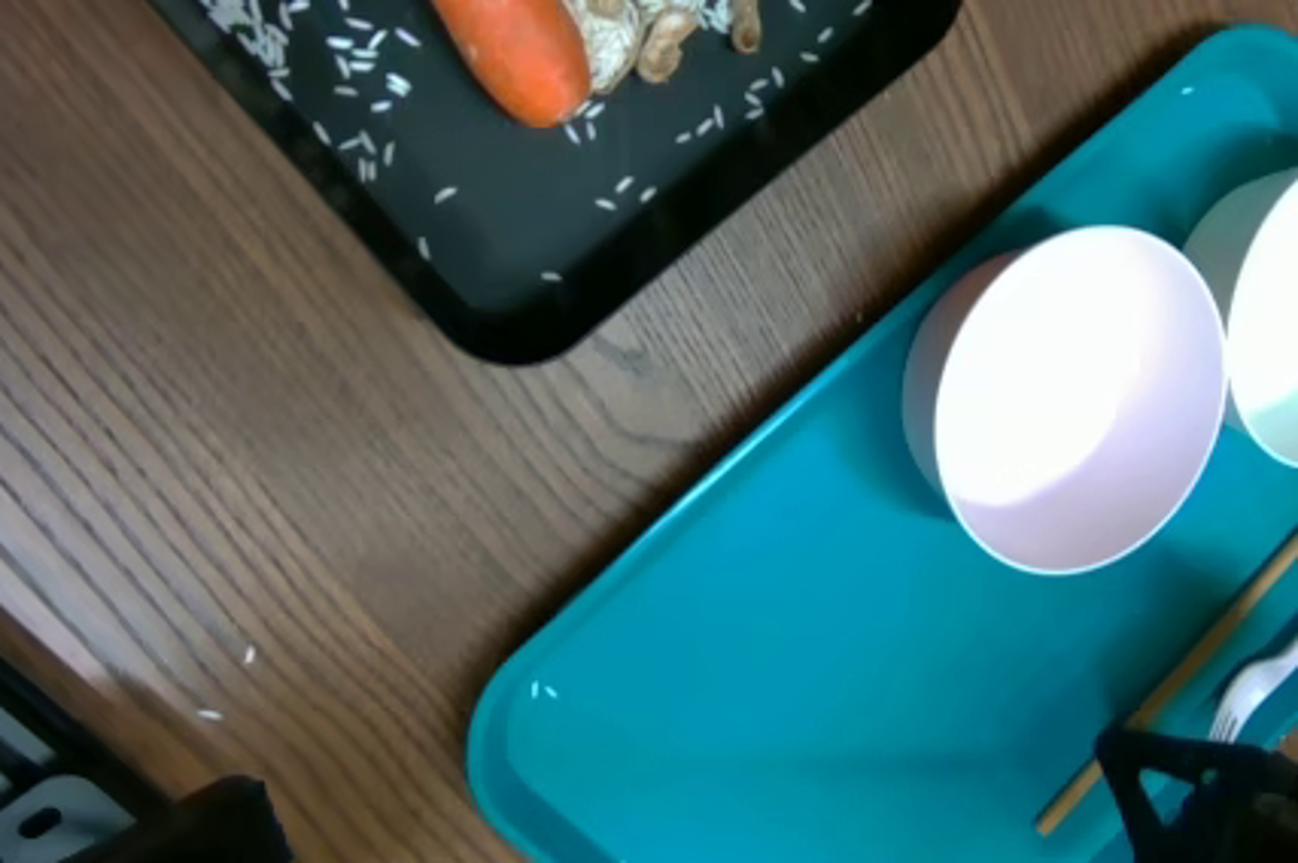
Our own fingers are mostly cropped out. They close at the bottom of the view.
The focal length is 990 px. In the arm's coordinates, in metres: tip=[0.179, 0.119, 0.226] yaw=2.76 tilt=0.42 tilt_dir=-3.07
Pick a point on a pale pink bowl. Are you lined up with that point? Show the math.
Pale pink bowl: pixel (1065, 369)
Where the gripper would land: (467, 392)
Gap right in the picture ≈ 0.214 m
Gap up in the picture ≈ -0.001 m
Picture right, in the arm's axes = (cos(yaw), sin(yaw)) = (cos(2.76), sin(2.76)) = (-0.928, 0.372)
Picture up, in the arm's axes = (-sin(yaw), cos(yaw)) = (-0.372, -0.928)
Move = gap right * picture right + gap up * picture up = 0.214 * (-0.928, 0.372) + (-0.001) * (-0.372, -0.928) = (-0.198, 0.081) m
Target = tip + move = (0.179, 0.119) + (-0.198, 0.081) = (-0.019, 0.200) m
Length of the move = sqrt((-0.198)^2 + 0.081^2) = 0.214 m
Lined up (within 0.02 m)? 0.214 >= 0.02, so no
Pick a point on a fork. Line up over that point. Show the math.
Fork: pixel (1253, 682)
Where the gripper would land: (467, 392)
Gap right in the picture ≈ 0.348 m
Gap up in the picture ≈ -0.158 m
Picture right, in the arm's axes = (cos(yaw), sin(yaw)) = (cos(2.76), sin(2.76)) = (-0.928, 0.372)
Picture up, in the arm's axes = (-sin(yaw), cos(yaw)) = (-0.372, -0.928)
Move = gap right * picture right + gap up * picture up = 0.348 * (-0.928, 0.372) + (-0.158) * (-0.372, -0.928) = (-0.264, 0.276) m
Target = tip + move = (0.179, 0.119) + (-0.264, 0.276) = (-0.085, 0.395) m
Length of the move = sqrt((-0.264)^2 + 0.276^2) = 0.382 m
Lined up already (within 0.02 m)? 0.382 >= 0.02, so no
